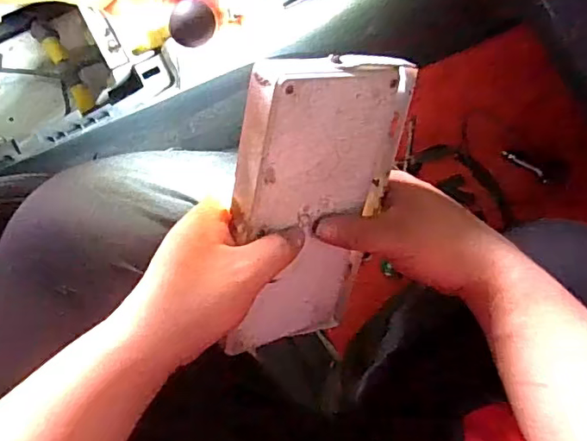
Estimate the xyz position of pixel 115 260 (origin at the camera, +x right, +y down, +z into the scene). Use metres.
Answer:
(-0.120, 0.026, 0.356)

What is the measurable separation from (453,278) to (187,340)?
0.600 ft

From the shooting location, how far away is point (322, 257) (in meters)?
0.41

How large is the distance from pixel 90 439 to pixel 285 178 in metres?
0.18

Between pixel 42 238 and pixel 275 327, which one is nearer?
pixel 42 238

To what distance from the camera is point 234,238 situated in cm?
35.3

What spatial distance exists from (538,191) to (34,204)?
76.3cm

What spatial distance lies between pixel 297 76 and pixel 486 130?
66.6cm

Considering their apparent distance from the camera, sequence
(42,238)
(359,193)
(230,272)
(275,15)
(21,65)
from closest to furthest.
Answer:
(230,272)
(42,238)
(359,193)
(275,15)
(21,65)

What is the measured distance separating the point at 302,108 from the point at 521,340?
20.7 centimetres

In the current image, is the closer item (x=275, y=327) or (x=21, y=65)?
(x=275, y=327)

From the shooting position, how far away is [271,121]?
308 mm

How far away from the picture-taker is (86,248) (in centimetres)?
35.1

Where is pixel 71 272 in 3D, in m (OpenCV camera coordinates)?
(-0.147, 0.034, 0.351)

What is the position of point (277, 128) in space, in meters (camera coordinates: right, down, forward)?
(-0.010, -0.054, 0.310)

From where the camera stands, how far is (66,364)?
0.32 meters

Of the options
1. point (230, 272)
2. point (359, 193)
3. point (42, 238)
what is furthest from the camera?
point (359, 193)

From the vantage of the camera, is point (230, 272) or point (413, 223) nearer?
point (230, 272)

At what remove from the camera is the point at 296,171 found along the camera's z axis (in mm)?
339

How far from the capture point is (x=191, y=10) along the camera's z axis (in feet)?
0.89

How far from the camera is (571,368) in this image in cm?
36.7

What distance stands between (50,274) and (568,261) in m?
0.40

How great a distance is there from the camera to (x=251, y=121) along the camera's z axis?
1.043 ft
